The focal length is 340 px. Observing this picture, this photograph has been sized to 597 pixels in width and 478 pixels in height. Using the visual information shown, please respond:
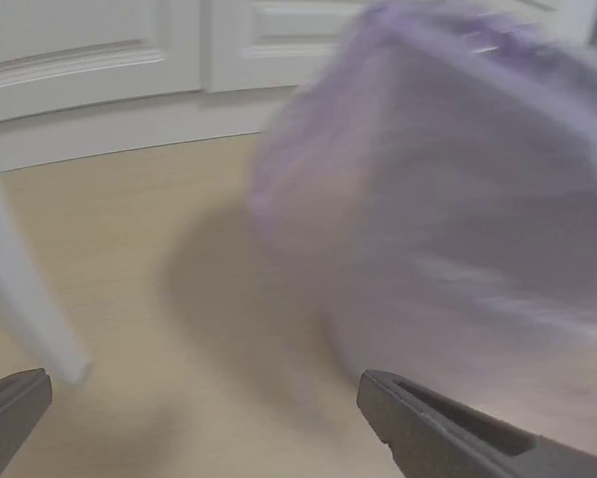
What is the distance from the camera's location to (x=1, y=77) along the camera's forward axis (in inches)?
10.77

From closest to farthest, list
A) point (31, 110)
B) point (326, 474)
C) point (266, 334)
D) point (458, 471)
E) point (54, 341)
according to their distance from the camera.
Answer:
point (458, 471)
point (54, 341)
point (326, 474)
point (266, 334)
point (31, 110)

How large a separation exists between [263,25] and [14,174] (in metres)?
0.408

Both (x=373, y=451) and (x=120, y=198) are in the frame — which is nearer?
(x=373, y=451)

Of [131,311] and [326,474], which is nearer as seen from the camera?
[326,474]

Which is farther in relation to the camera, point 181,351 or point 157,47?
point 157,47

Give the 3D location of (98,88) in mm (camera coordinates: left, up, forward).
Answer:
(241, 189, 348)

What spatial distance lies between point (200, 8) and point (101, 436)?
44.7cm

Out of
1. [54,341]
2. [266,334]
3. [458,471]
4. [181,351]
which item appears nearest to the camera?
[458,471]

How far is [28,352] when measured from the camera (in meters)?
0.222

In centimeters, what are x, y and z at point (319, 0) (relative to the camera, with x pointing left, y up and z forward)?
(-4.3, 31.2, 39.9)

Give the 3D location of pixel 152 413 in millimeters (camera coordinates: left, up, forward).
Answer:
(101, -133, 223)

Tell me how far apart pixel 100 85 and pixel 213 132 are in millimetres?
183

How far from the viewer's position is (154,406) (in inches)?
8.96

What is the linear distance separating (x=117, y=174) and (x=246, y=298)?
0.254 meters

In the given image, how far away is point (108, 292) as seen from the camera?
0.283 meters

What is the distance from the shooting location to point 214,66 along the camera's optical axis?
0.403 metres

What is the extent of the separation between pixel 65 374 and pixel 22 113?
337 mm

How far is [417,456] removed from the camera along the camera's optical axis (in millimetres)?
74

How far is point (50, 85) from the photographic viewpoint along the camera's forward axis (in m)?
0.313

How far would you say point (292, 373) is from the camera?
0.271 metres

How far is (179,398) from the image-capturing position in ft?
0.777

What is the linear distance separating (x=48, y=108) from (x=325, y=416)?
17.88 inches
